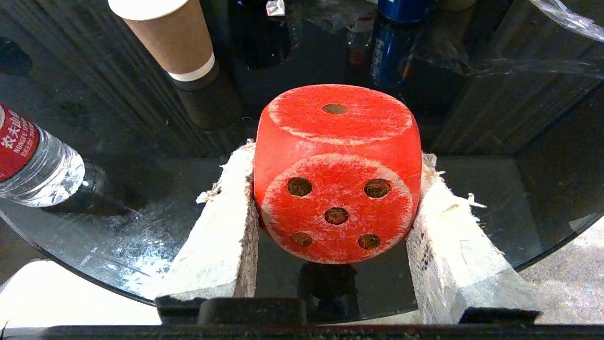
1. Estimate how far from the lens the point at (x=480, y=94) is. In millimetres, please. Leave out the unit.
299
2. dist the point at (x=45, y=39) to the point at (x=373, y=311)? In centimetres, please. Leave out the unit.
49.2
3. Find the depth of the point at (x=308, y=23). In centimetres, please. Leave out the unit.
35.4
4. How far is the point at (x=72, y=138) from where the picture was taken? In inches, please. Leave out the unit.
12.5
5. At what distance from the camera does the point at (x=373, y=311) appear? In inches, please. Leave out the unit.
8.9
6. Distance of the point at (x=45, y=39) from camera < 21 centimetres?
No.
